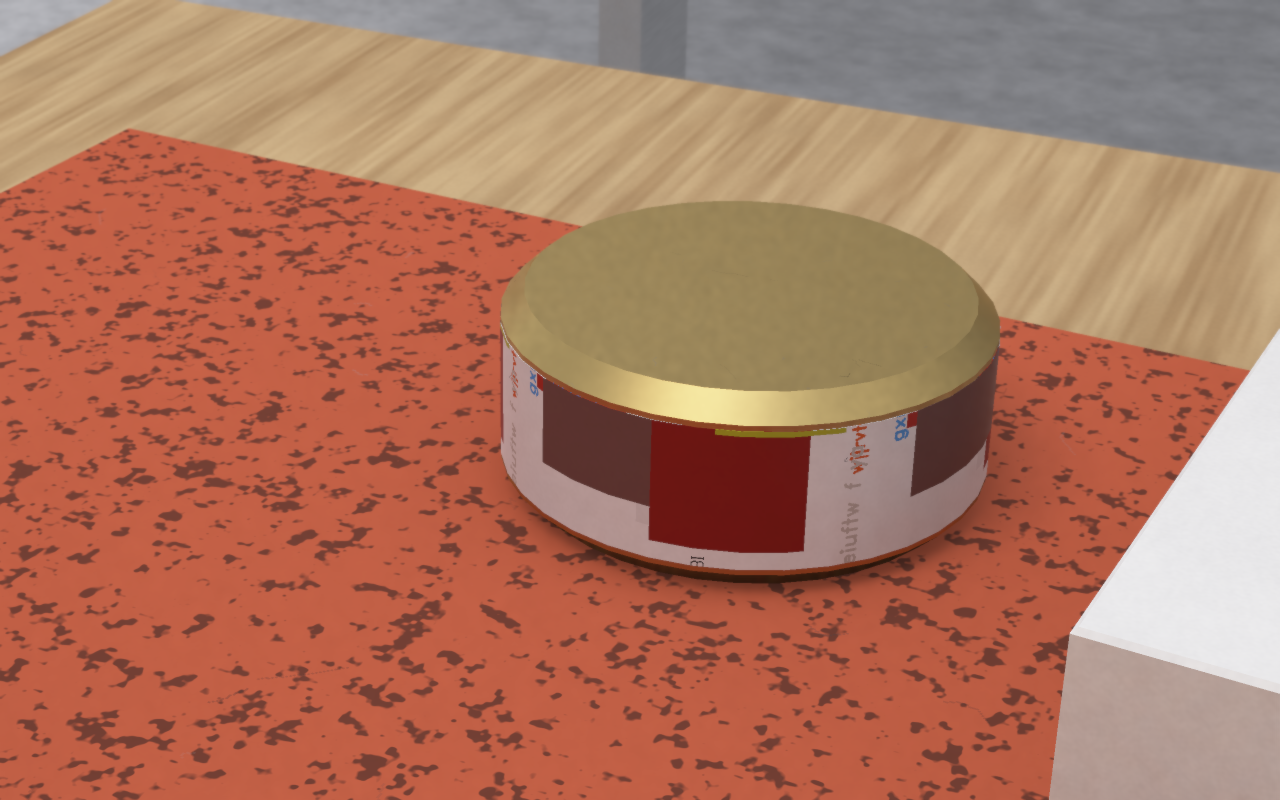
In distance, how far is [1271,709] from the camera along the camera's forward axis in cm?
27.6

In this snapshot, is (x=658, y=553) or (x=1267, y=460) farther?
(x=658, y=553)

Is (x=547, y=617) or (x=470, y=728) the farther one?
(x=547, y=617)

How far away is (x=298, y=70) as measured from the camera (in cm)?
60.0

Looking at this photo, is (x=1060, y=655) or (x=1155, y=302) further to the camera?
(x=1155, y=302)

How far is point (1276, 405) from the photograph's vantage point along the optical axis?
33.8 cm

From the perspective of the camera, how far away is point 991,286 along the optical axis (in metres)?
0.491

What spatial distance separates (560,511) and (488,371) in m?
0.067

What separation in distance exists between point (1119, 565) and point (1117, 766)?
2.6cm

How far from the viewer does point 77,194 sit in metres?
0.520

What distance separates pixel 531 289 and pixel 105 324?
10.8 centimetres

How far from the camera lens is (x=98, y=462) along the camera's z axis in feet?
1.354

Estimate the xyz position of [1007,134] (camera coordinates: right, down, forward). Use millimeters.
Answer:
(89, -64, 570)

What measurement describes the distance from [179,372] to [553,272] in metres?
0.084

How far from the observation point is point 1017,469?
16.44 inches

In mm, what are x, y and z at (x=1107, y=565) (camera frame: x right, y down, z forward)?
(77, 27, 389)

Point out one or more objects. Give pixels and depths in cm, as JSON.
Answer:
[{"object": "can", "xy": [747, 390], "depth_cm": 36.6}]

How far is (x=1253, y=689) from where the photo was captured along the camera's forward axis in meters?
0.276
